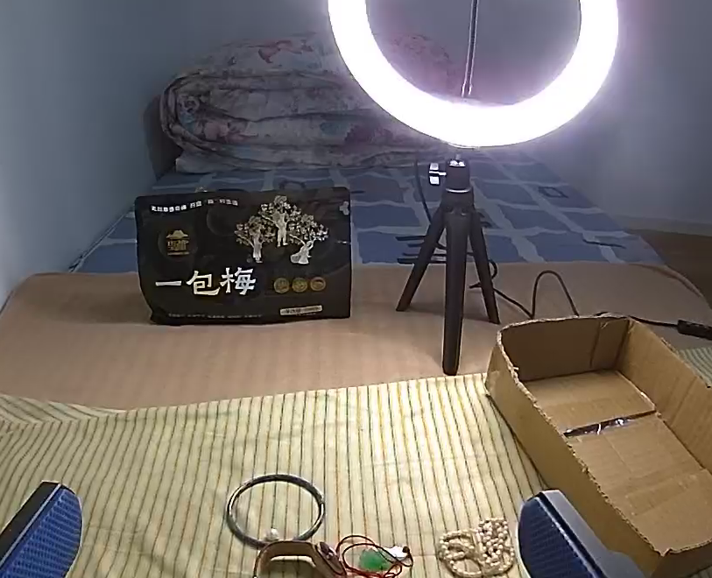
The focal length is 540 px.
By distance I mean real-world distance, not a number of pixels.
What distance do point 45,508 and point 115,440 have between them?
1.212 feet

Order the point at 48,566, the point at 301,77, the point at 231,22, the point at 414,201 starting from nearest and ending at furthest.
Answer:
the point at 48,566 → the point at 414,201 → the point at 301,77 → the point at 231,22

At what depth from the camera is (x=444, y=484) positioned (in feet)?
1.26

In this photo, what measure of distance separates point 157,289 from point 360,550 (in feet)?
1.22

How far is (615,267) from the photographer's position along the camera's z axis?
0.76m

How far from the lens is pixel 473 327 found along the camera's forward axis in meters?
0.60

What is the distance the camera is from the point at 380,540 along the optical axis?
33.7 centimetres

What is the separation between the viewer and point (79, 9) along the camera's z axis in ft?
2.60

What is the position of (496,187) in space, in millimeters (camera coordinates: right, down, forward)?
(314, -228, 1168)

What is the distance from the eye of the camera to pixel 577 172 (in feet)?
6.01

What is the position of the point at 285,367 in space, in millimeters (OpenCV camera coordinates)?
(-69, 76, 521)

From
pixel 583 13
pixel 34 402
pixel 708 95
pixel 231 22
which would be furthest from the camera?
pixel 708 95

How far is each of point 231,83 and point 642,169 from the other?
5.029 ft

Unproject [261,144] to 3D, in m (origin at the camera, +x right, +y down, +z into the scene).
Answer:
(-0.216, -0.344, 1.229)

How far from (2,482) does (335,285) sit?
15.37 inches

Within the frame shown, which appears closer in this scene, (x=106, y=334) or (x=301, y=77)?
(x=106, y=334)

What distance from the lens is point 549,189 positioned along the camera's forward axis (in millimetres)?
1180

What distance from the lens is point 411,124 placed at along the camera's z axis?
0.47 metres

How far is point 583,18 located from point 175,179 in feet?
3.39

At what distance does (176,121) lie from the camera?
3.822 ft

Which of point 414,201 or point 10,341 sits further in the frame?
point 414,201

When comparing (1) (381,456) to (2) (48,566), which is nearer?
(2) (48,566)

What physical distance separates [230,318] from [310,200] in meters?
0.16
